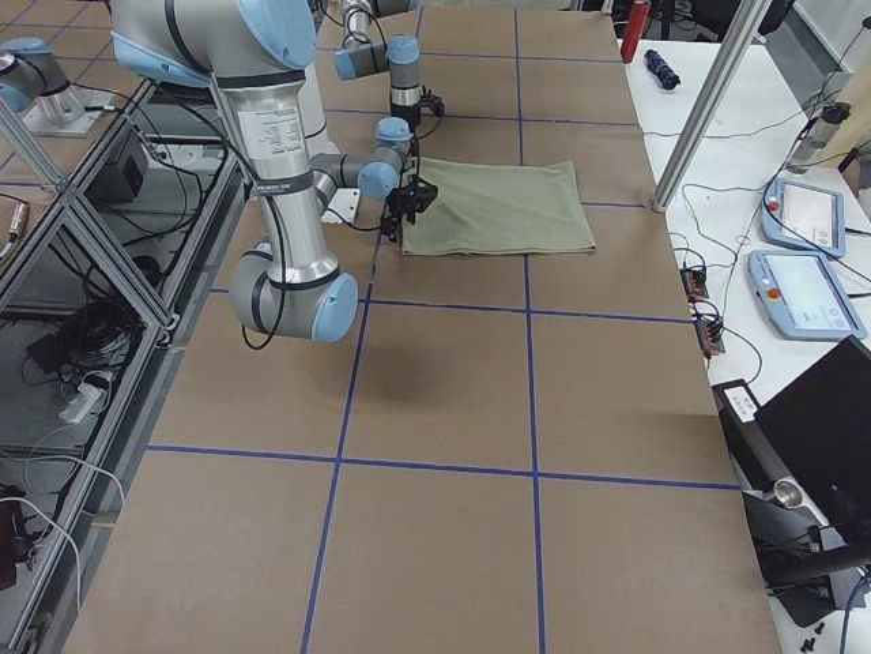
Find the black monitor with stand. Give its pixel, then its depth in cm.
(800, 458), 93.2 cm
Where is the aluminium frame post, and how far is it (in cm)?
(746, 21), 101.4 cm
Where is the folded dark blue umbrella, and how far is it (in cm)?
(655, 63), 202.9 cm
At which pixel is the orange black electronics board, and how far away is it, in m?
(709, 329), 1.279 m
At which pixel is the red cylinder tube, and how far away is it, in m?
(636, 25), 1.989 m
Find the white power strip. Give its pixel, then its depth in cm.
(86, 395), 184.8 cm
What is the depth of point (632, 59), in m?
2.088
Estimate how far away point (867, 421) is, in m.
0.780
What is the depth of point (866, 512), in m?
0.840
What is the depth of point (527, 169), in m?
1.511
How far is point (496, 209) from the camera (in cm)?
144.4
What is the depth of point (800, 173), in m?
1.689
